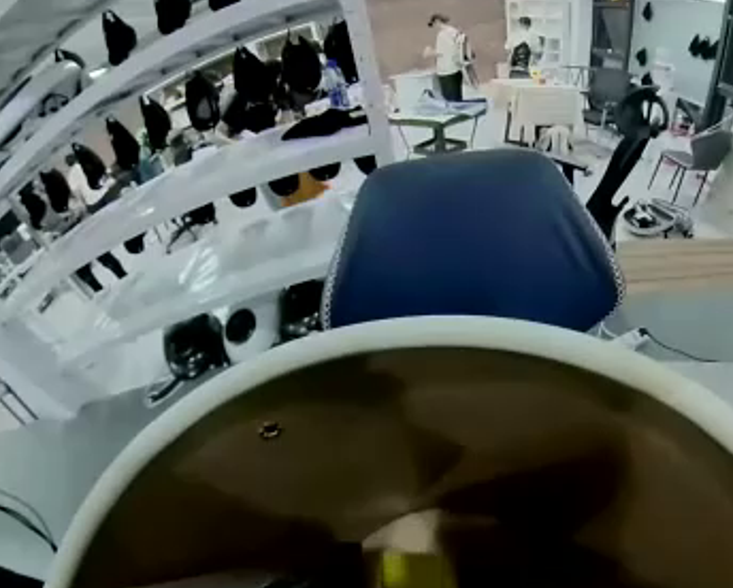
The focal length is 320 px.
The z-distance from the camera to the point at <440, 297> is 47.7cm.
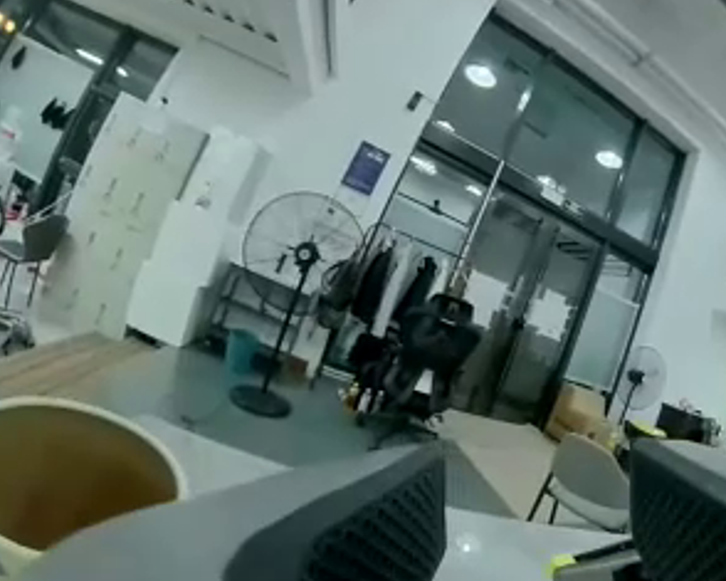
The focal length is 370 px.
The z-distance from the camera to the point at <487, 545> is 57.7cm.
